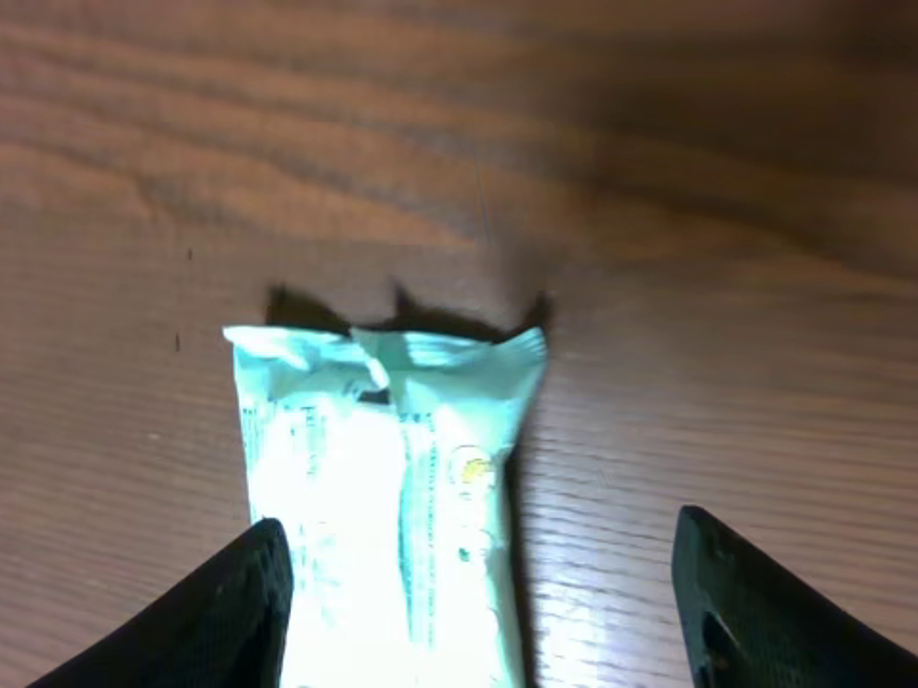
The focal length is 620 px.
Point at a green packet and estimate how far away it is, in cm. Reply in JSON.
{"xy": [383, 411], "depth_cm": 15.3}
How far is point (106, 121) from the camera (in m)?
0.180
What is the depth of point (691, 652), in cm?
8.9
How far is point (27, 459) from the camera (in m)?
0.202
